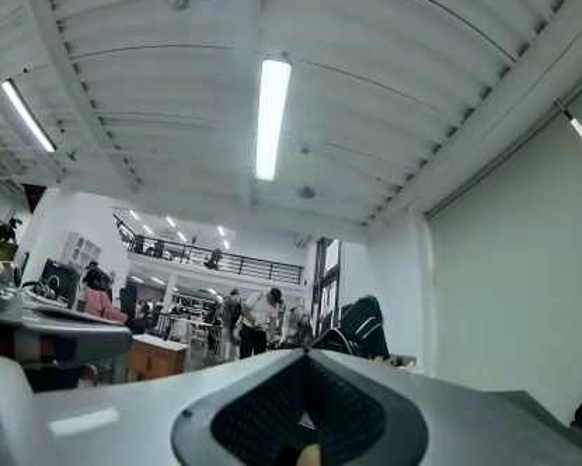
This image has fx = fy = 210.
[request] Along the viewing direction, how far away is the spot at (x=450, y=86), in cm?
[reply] 117.5 cm.
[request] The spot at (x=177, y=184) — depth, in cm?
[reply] 288.6 cm.
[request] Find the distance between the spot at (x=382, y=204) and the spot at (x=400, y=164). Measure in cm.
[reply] 72.7 cm.
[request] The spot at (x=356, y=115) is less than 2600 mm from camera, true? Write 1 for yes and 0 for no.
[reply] 1
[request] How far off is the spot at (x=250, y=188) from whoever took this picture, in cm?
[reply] 261.3 cm.
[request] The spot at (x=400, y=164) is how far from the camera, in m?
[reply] 2.007 m.
